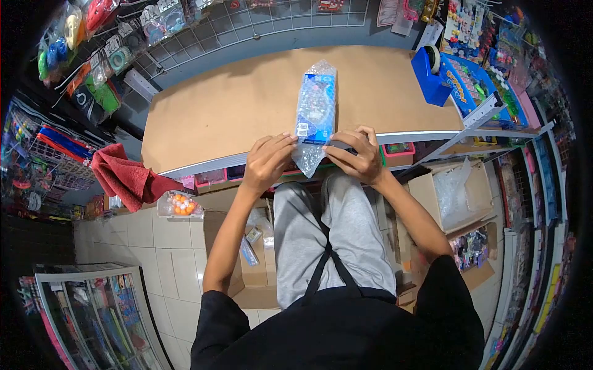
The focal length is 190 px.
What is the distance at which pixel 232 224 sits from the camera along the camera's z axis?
0.374 metres

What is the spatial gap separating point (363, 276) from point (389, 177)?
26.8cm

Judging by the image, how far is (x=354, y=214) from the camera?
0.502 metres

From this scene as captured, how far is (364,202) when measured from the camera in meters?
0.515

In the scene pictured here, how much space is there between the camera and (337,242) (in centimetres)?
52.3

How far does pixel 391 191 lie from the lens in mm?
351

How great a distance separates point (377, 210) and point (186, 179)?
115.4 centimetres

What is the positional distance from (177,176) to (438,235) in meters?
0.601

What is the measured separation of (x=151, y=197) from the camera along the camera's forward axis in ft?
1.273

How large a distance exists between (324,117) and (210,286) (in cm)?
40.2

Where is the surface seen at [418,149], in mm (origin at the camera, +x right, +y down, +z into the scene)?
(487, -147, 598)

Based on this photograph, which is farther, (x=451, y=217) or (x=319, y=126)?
(x=451, y=217)

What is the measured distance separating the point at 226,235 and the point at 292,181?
0.355 meters

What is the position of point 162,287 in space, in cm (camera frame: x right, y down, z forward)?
(-96.8, 75.1, 105.4)

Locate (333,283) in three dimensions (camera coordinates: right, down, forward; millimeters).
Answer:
(114, 250, 449)

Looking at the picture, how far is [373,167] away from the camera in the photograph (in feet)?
1.076

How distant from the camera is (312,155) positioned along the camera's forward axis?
14.29 inches

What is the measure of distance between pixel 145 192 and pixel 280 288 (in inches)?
17.40

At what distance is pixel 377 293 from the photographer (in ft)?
1.306
